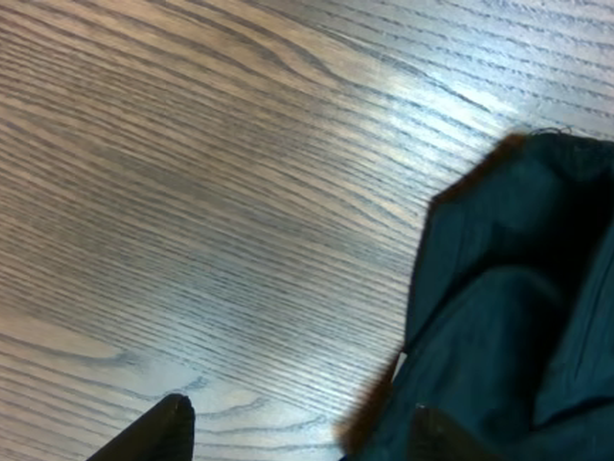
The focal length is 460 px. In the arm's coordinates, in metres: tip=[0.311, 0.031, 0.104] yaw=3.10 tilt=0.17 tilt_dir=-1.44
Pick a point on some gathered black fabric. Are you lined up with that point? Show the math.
Gathered black fabric: at (580, 319)
Going straight down, the gripper lands at: (309, 260)
Offset right in the image ≈ 0.112 m
Offset up in the image ≈ -0.017 m
Image right, in the arm's axes = (cos(yaw), sin(yaw)) = (cos(3.10), sin(3.10)) = (-0.999, 0.042)
Image up, in the arm's axes = (-sin(yaw), cos(yaw)) = (-0.042, -0.999)
Move = offset right * image right + offset up * image up = 0.112 * (-0.999, 0.042) + (-0.017) * (-0.042, -0.999) = (-0.111, 0.022) m
New position = tip + move = (0.311, 0.031) + (-0.111, 0.022) = (0.200, 0.053) m
Distance to move = sqrt((-0.111)^2 + 0.022^2) = 0.113 m
Lined up (within 0.02 m)? 0.113 >= 0.02, so no
